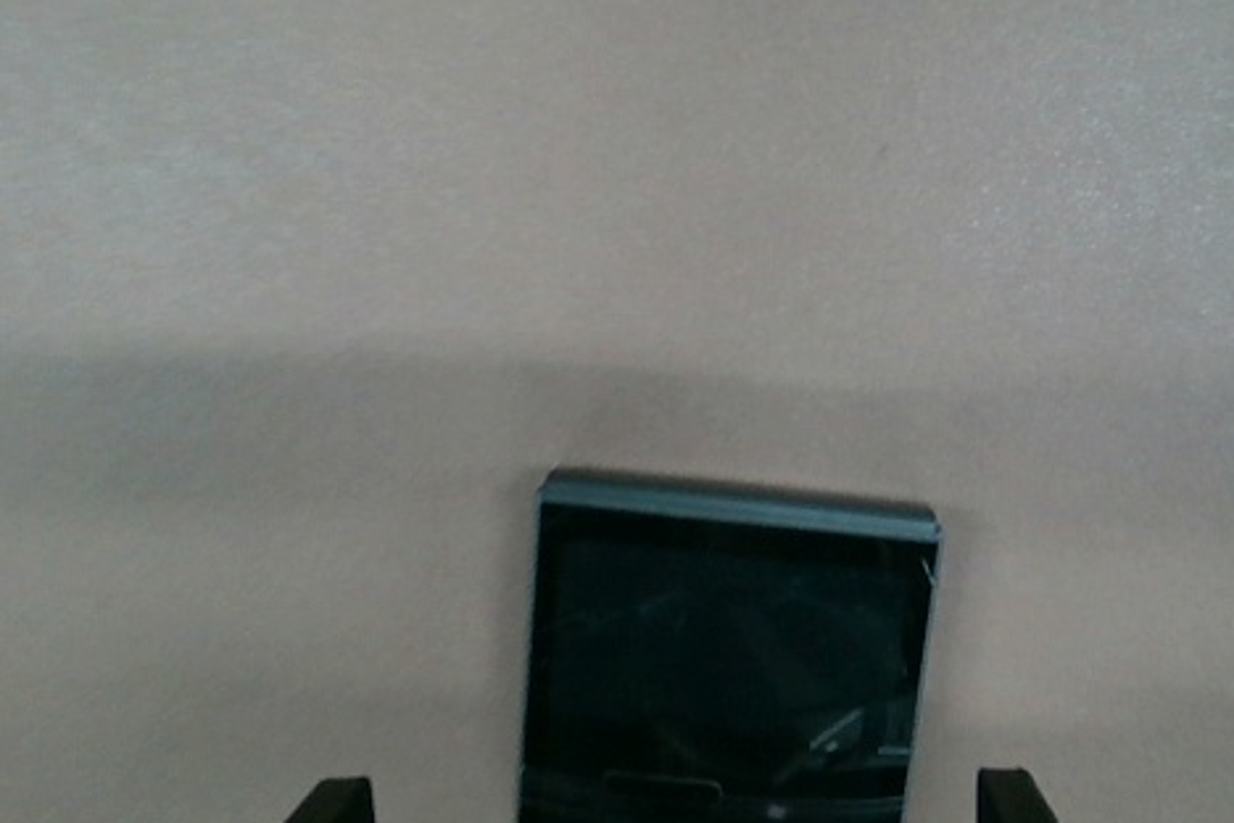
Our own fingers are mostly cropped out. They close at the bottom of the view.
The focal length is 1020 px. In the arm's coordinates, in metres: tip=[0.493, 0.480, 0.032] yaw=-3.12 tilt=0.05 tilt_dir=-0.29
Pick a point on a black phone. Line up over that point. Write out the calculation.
Black phone: at (726, 695)
Going straight down, the gripper lands at: (691, 728)
Error right in the image ~ 0.007 m
Error up in the image ~ 0.007 m
Image right, in the arm's axes = (cos(yaw), sin(yaw)) = (cos(-3.12), sin(-3.12)) = (-1.000, -0.022)
Image up, in the arm's axes = (-sin(yaw), cos(yaw)) = (0.022, -1.000)
Move = error right * image right + error up * image up = 0.007 * (-1.000, -0.022) + 0.007 * (0.022, -1.000) = (-0.007, -0.007) m
New position = tip + move = (0.493, 0.480) + (-0.007, -0.007) = (0.486, 0.473) m
Length of the move = sqrt((-0.007)**2 + (-0.007)**2) = 0.010 m
Already lined up (within 0.02 m)? 0.010 < 0.02, so yes
